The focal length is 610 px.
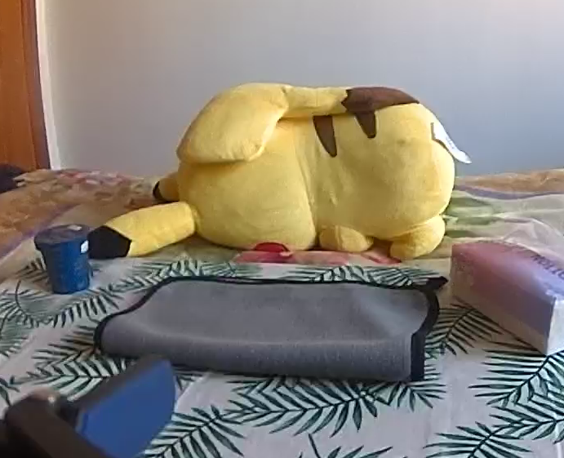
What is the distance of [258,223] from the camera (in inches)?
31.24

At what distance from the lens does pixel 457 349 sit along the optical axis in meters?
0.50

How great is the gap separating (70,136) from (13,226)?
4.305 ft

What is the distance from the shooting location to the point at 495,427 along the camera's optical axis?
39.4 cm

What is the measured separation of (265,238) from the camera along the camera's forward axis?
2.622ft

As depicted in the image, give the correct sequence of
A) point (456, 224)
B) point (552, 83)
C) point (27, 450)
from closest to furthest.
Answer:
point (27, 450)
point (456, 224)
point (552, 83)

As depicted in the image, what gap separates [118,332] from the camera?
0.52 m

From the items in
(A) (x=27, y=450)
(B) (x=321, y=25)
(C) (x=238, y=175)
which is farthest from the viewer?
(B) (x=321, y=25)

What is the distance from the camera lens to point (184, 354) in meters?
0.51

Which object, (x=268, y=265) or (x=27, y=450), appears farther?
(x=268, y=265)

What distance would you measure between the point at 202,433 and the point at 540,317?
0.29 metres

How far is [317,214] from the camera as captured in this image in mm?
802

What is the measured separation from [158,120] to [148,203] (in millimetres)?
1008

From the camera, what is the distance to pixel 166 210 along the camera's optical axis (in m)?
0.81

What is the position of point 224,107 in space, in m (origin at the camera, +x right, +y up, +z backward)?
(-0.080, 0.162, -0.801)

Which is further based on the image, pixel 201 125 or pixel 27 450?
pixel 201 125

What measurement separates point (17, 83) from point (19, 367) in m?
1.66

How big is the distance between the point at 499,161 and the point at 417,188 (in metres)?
1.08

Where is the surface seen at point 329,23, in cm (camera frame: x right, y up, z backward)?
(12.9, 61.2, -172.8)

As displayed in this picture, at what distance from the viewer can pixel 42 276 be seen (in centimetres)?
71.3

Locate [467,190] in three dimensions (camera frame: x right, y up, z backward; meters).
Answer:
(0.308, 0.064, -0.977)

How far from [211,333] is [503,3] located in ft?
4.72

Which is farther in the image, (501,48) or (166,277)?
(501,48)
